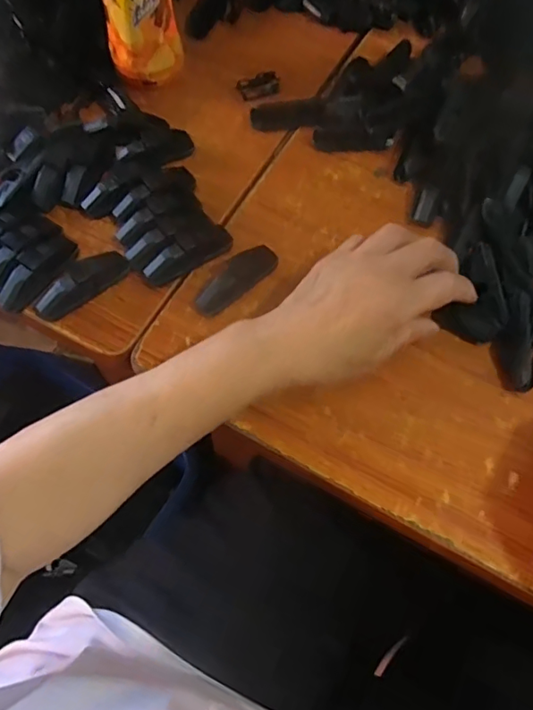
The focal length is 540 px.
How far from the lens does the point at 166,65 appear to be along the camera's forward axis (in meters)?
0.51

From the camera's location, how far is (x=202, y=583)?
43.5 centimetres

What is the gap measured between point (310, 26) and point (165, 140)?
0.23 m

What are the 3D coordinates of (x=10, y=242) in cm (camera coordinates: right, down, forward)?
(-19.7, -8.6, 41.1)

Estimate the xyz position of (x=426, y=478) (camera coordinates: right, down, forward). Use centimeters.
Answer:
(10.8, 8.4, 36.3)

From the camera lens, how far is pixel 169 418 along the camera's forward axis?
329mm

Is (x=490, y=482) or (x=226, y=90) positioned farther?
(x=226, y=90)

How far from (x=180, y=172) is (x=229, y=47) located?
187 mm

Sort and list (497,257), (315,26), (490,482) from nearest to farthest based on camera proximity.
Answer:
(490,482)
(497,257)
(315,26)

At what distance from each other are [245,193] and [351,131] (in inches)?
4.39

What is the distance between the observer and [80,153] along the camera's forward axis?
451mm

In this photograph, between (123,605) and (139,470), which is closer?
(139,470)

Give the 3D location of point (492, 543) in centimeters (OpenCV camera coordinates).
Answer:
(14.6, 12.1, 34.5)

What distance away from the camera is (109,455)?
0.32 metres

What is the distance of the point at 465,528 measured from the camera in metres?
0.35

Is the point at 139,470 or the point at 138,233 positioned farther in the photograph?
the point at 138,233

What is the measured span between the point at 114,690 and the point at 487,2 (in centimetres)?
67.1

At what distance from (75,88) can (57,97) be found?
0.065 ft

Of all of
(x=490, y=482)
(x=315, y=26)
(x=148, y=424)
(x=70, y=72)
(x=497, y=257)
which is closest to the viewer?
(x=148, y=424)

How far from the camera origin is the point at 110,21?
0.47 m

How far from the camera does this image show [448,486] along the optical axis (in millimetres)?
361

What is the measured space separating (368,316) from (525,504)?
164mm

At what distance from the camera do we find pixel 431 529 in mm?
349
